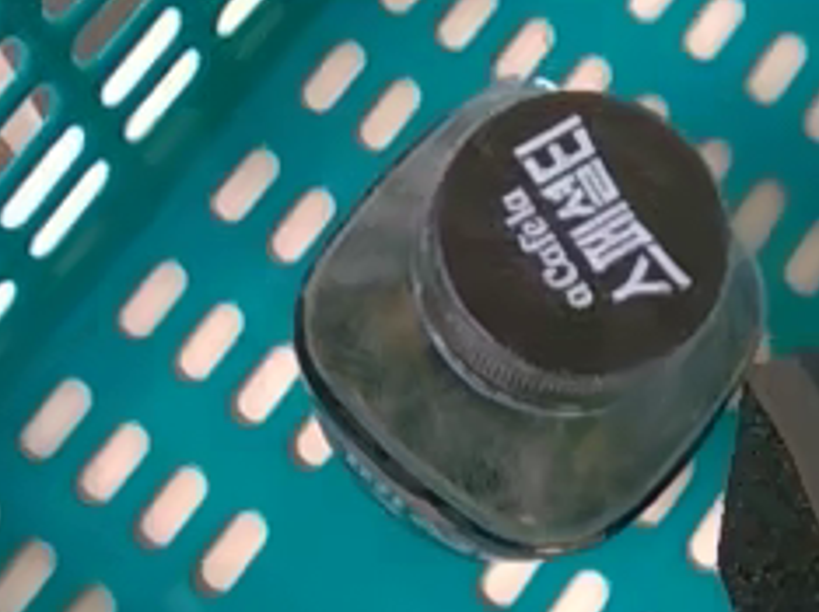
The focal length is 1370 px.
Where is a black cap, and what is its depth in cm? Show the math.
Pixel: (575, 257)
Edges: (436, 332), (698, 158)
Size in the image = sqrt((698 - 436)^2 + (332 - 158)^2) = 315 px
Actual size ≈ 4.1 cm
Distance from the camera = focal length * actual size / size in the image = 1370 * 4.1 / 315 = 17.8 cm
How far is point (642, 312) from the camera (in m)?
0.171
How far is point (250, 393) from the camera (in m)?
0.334
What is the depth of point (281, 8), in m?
0.342
